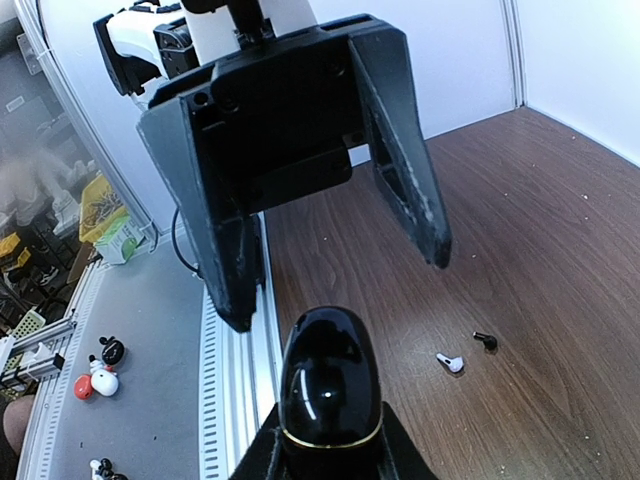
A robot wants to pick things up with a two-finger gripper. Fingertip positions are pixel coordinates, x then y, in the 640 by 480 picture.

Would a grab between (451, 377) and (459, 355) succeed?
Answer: Yes

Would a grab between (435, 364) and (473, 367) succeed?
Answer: No

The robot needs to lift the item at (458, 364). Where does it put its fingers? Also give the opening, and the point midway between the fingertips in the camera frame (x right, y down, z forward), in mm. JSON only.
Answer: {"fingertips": [[437, 371], [466, 355]], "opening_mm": 37, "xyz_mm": [139, 137, 336]}

